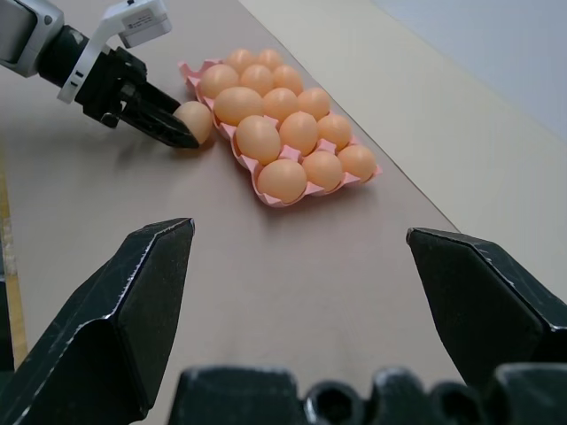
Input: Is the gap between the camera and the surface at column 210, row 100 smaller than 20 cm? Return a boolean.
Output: False
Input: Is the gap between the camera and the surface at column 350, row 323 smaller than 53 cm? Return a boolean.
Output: True
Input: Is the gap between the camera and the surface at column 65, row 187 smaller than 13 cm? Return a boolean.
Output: False
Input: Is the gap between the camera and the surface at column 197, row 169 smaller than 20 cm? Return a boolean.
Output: False
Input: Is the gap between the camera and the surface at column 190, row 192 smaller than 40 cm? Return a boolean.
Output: True
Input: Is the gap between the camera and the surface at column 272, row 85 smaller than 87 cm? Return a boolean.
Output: True
